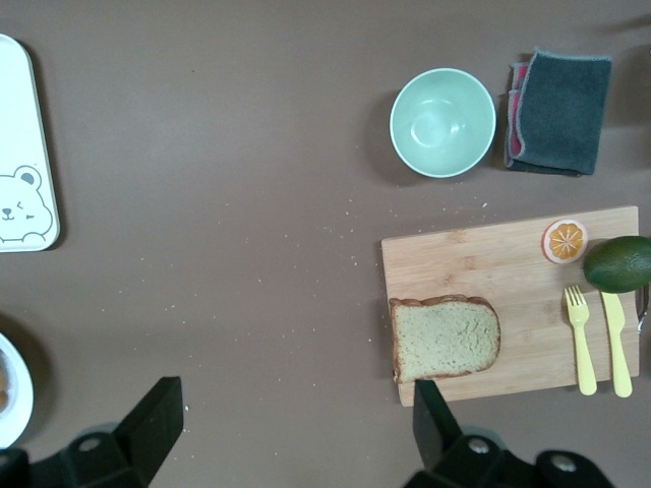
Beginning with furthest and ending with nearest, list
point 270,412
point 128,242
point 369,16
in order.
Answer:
point 270,412 → point 128,242 → point 369,16

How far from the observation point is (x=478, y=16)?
47.5 centimetres

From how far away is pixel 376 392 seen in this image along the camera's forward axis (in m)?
0.561

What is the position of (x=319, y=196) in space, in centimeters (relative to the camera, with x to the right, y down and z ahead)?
(-1.1, -6.4, 51.4)

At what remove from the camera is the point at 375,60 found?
1.592 ft

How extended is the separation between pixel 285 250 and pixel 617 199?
441 millimetres

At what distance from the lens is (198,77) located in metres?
0.491

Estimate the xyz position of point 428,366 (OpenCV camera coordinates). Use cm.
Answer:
(13.4, 16.1, 52.2)

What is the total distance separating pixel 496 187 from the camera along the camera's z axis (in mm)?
509

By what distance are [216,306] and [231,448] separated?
0.724ft

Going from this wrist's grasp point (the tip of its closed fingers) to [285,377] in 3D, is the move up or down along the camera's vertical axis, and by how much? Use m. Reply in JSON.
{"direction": "down", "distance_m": 0.128}

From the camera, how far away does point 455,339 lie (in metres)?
0.516

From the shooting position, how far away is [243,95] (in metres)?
0.494

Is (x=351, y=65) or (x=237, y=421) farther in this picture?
(x=237, y=421)

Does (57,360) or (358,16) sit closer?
(358,16)

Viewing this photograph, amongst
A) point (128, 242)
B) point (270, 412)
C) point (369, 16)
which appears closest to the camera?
point (369, 16)

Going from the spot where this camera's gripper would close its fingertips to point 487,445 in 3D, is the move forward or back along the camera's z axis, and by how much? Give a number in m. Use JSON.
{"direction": "back", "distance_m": 0.062}

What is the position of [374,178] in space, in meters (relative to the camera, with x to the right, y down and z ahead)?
(0.061, -0.087, 0.510)

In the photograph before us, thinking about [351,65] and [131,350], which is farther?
[131,350]

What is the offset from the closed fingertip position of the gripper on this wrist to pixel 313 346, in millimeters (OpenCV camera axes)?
(-9, 81, 386)

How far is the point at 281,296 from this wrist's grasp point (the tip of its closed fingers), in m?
0.378

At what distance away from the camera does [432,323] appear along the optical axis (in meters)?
0.510

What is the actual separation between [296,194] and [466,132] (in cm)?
22.3

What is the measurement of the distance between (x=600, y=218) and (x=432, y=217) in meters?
0.213

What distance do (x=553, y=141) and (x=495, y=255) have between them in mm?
154

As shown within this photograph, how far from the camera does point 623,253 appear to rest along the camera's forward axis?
45.3 centimetres

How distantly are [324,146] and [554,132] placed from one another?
0.919 ft
